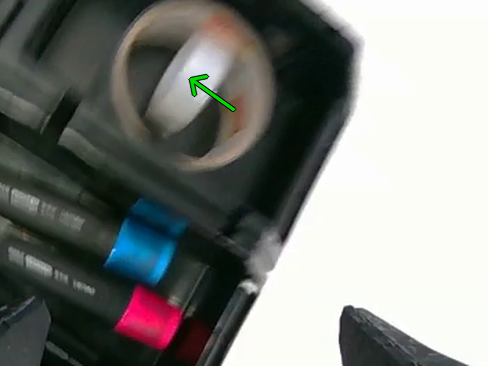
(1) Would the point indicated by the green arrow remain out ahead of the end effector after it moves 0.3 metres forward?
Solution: No.
